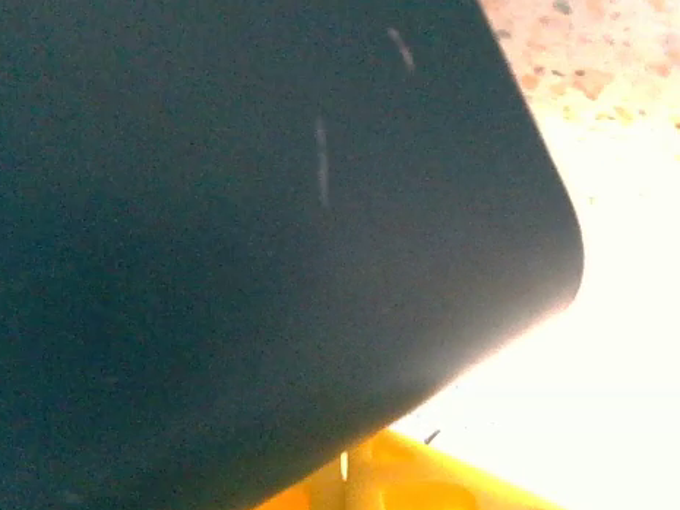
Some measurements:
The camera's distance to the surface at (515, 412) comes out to 7.0 inches.
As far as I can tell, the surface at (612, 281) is 4.1 inches from the camera.
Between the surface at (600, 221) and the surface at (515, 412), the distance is 3.9 inches.
